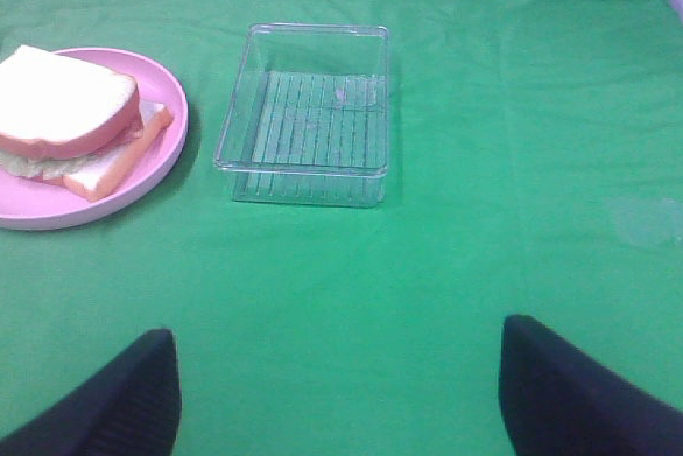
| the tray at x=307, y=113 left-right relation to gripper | left |
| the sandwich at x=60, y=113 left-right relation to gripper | left |
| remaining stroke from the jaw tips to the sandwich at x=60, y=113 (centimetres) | 36 |
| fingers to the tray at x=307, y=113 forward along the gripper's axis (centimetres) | 43 |
